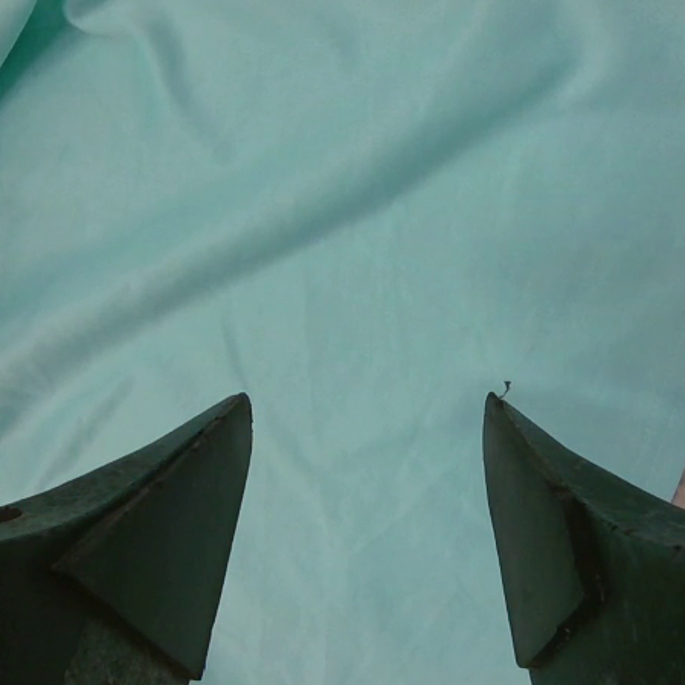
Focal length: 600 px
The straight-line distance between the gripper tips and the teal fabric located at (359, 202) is 0.122 m.
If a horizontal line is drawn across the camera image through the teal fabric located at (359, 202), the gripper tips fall below it.
